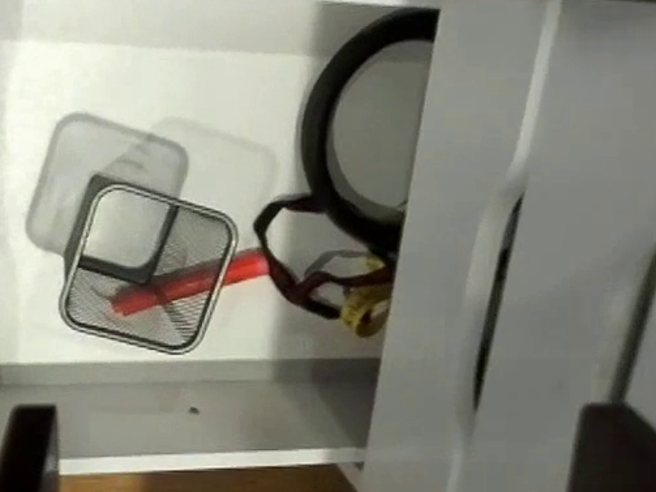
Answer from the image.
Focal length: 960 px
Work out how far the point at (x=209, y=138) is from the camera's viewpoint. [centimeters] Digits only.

69.7

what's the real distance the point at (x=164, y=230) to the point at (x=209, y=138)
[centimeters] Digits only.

7.3

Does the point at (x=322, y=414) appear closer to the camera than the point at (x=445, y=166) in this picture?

No

